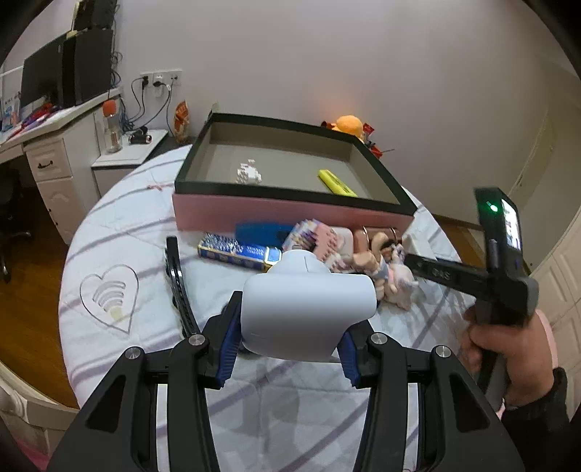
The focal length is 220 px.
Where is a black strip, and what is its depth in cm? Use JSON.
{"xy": [178, 283], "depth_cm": 16.2}
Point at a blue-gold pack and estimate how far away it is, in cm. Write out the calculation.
Location: (238, 252)
Edges: (236, 265), (240, 243)
Size in the image = √((240 - 236)² + (265 - 243)²) = 22 px
Real size ≈ 2.1 cm
Depth = focal length · real size / size in the image = 220 · 2.1 / 22 = 21.0 cm
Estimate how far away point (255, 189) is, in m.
0.203
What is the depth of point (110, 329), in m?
0.128
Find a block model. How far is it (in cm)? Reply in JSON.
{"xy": [316, 240], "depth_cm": 20.2}
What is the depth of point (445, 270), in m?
0.163
